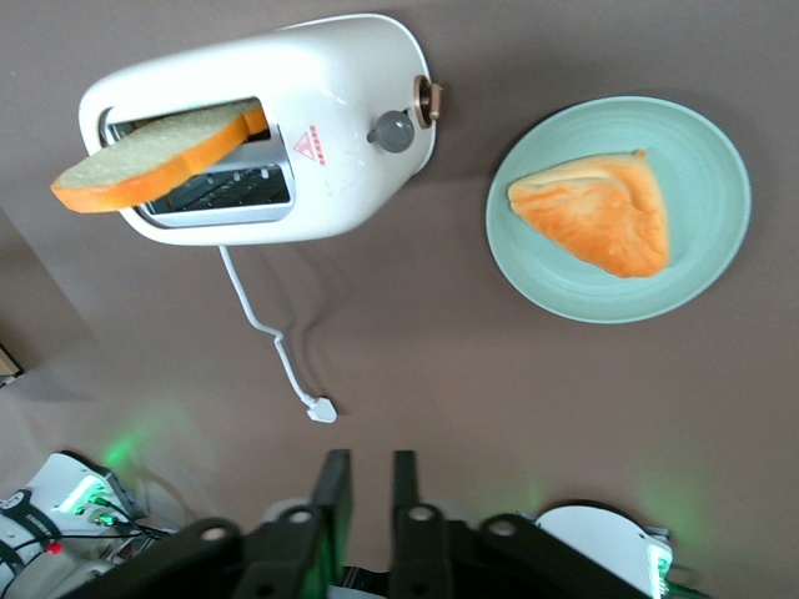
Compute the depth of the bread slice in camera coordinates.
roughly 0.281 m
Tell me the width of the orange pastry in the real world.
roughly 0.103 m
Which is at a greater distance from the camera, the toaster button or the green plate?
the green plate
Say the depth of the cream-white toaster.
roughly 0.295 m
